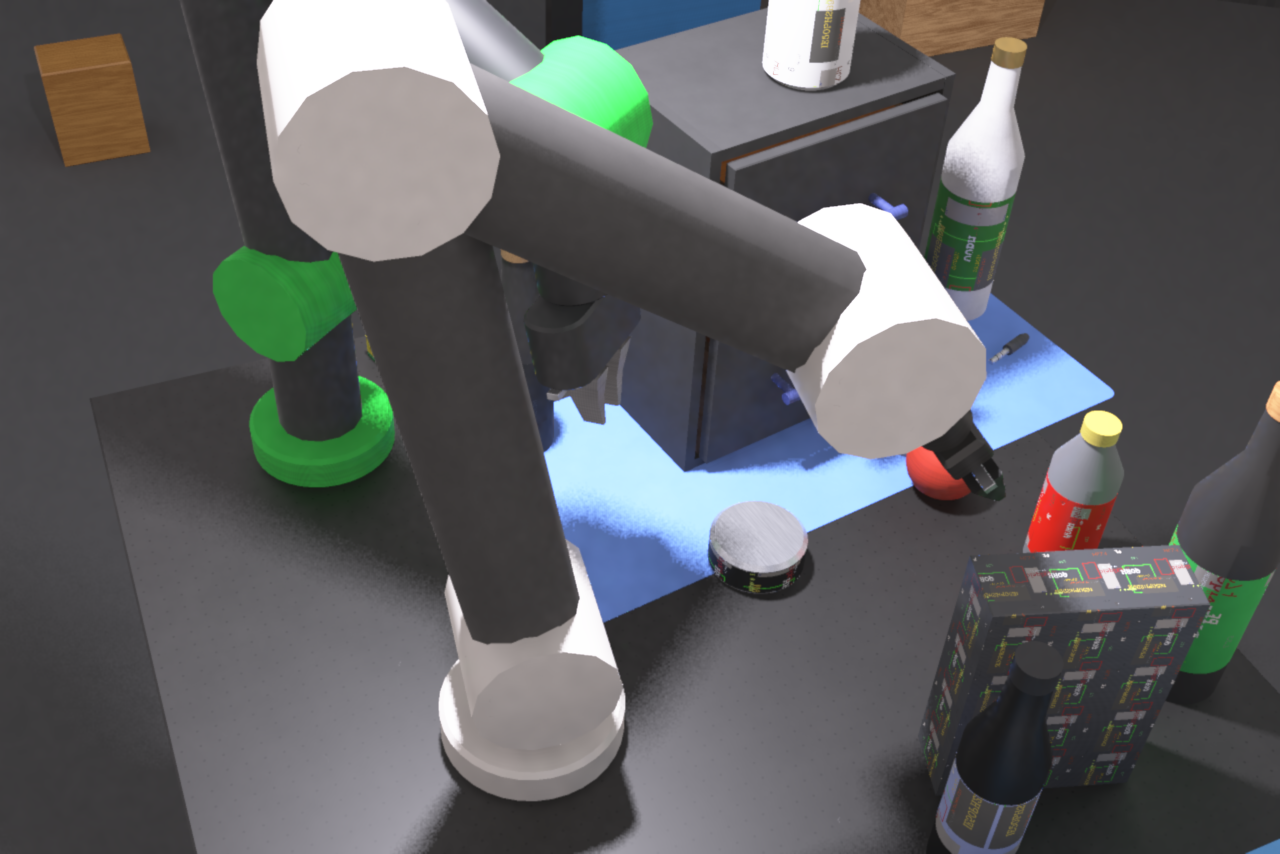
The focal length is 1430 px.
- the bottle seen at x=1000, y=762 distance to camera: 0.93 m
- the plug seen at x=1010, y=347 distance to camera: 1.48 m
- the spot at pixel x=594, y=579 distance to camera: 1.23 m
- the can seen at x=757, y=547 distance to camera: 1.22 m
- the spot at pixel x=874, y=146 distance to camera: 1.19 m
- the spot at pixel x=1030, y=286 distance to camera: 3.06 m
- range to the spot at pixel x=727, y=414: 1.30 m
